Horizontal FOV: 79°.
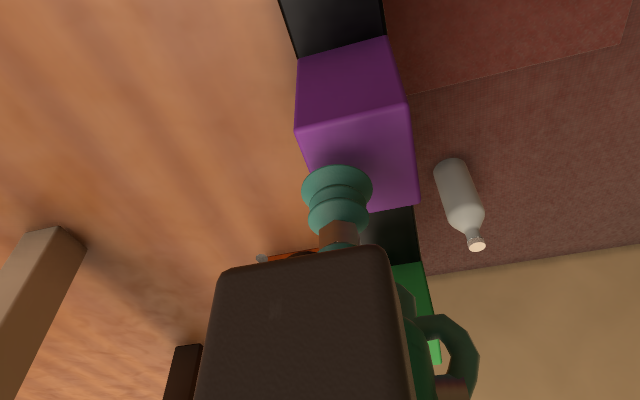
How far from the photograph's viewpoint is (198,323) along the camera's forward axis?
37.6 centimetres

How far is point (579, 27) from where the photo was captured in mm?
881

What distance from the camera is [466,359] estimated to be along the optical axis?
0.085m

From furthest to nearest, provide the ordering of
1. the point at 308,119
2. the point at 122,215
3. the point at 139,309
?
1. the point at 139,309
2. the point at 122,215
3. the point at 308,119

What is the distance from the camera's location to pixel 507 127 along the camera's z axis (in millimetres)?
1092

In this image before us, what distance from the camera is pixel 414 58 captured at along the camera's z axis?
930 mm

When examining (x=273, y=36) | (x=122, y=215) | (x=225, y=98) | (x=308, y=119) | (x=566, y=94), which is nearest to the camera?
(x=308, y=119)

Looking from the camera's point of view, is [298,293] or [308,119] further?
[308,119]

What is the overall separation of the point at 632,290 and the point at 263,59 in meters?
1.707

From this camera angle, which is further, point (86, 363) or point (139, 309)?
point (86, 363)

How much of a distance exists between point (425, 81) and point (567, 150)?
527mm

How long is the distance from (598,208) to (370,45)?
1518 mm

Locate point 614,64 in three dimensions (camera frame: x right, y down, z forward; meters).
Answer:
(0.726, -0.334, 0.959)

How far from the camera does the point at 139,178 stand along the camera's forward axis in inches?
9.33

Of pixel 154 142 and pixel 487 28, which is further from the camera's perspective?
pixel 487 28

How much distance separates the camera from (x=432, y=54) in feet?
3.028

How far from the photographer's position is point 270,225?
0.888ft

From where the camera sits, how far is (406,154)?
140 millimetres

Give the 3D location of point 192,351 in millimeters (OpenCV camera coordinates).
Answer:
(-132, 157, 402)

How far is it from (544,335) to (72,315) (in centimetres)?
148.0

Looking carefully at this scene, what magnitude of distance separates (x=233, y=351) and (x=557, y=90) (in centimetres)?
118.0

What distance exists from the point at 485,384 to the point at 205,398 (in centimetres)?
150.9

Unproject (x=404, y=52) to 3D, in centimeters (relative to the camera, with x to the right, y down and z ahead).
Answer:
(20.0, -34.8, 91.8)
